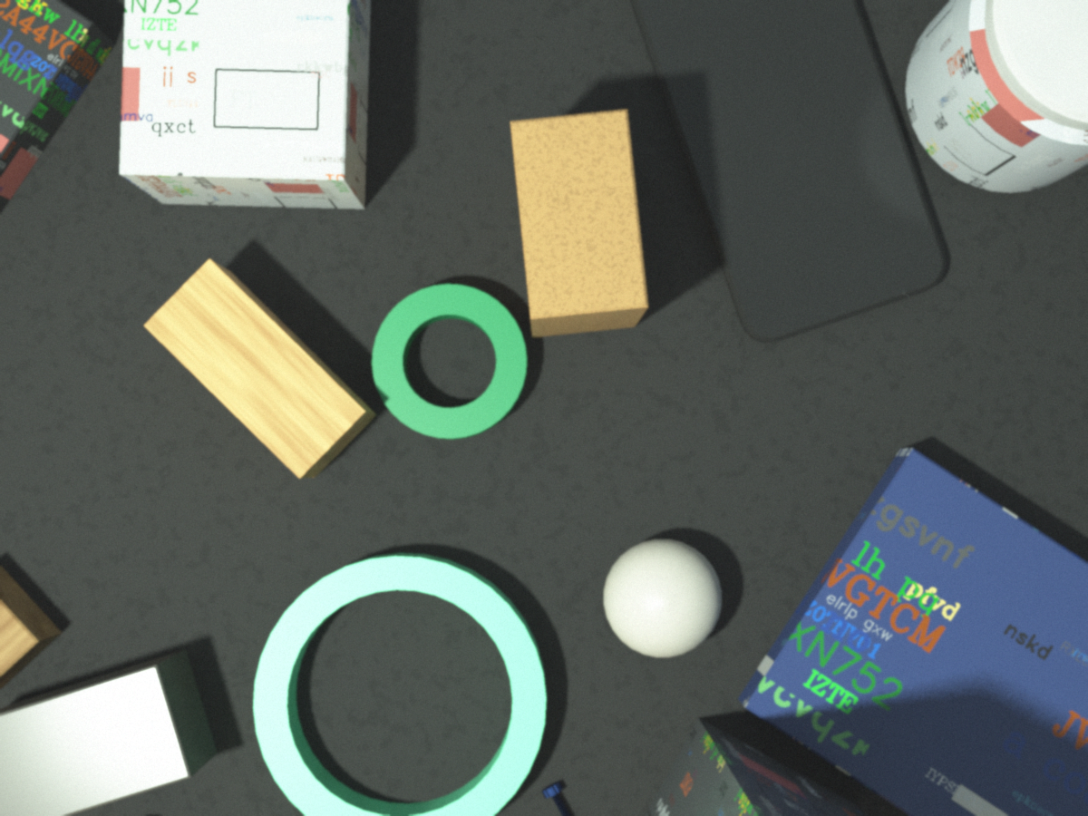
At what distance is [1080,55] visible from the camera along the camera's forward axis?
1.799 ft

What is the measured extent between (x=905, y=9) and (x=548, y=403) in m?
0.187

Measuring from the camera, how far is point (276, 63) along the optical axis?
603mm

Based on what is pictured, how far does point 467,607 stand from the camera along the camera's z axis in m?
0.645

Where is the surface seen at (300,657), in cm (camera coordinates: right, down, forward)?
(-8.4, 8.6, 66.1)

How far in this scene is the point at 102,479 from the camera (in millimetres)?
670

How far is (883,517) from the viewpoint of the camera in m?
0.645

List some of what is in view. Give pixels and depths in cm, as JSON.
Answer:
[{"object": "ball", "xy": [662, 597], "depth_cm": 62.9}]

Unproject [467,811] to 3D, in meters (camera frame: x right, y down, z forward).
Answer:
(-0.026, 0.135, 0.643)

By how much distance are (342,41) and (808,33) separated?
16.8cm

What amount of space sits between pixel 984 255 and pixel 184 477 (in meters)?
0.291

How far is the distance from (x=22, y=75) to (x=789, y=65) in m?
0.261

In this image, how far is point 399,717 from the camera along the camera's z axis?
0.667 metres

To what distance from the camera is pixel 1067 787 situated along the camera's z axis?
25.31 inches

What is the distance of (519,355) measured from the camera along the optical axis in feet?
2.139

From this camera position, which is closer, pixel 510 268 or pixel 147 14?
pixel 147 14

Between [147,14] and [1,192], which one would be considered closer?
[147,14]
